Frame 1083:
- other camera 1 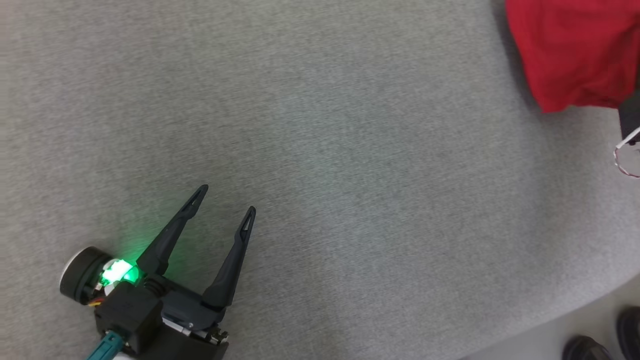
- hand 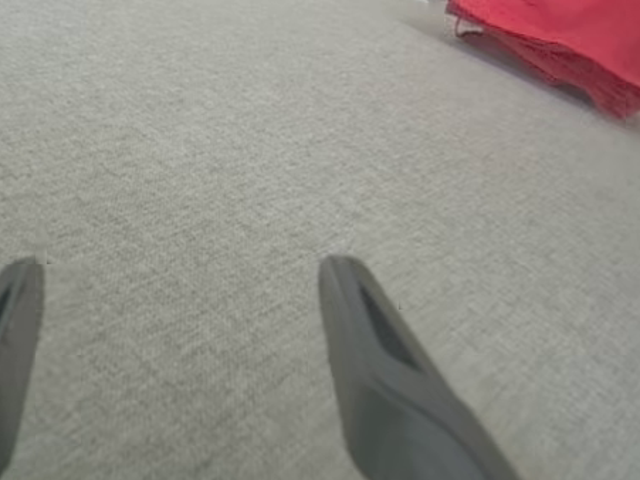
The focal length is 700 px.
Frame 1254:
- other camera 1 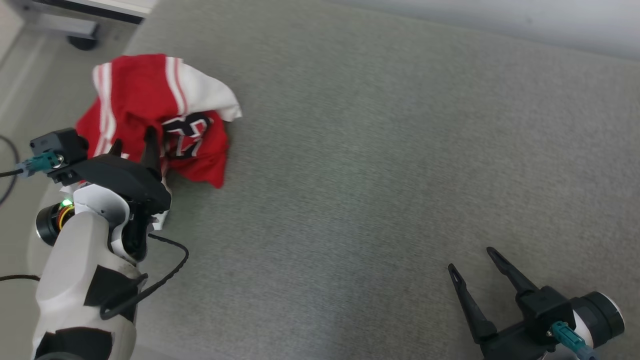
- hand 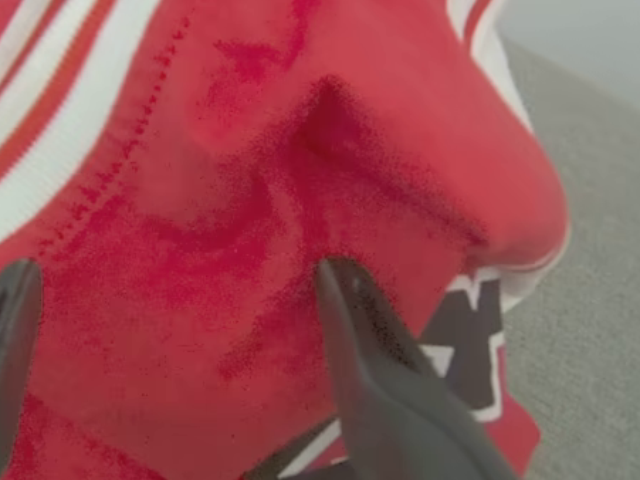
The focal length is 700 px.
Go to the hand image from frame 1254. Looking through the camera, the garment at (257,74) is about 9.2 cm away.
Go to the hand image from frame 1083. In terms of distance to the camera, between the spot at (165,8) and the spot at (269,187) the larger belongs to the spot at (165,8).
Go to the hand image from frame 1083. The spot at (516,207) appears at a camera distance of 24.5 cm.
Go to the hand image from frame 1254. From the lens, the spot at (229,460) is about 11.3 cm away.
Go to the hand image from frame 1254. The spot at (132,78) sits 9.3 cm from the camera.
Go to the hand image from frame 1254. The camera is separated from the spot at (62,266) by 10.0 cm.
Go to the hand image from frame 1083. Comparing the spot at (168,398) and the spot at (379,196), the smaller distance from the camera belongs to the spot at (168,398).
